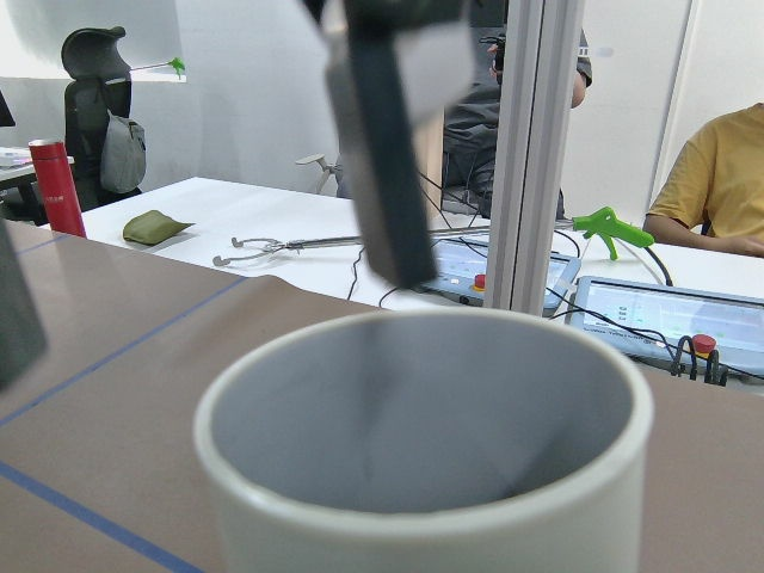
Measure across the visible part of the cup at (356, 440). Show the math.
Actual size ~ 9.1 cm
Edge pixels: (195, 440), (646, 440)
Size in the image = 646 - 195 = 451 px
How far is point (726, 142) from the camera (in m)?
1.37
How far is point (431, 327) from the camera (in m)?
0.15
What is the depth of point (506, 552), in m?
0.08
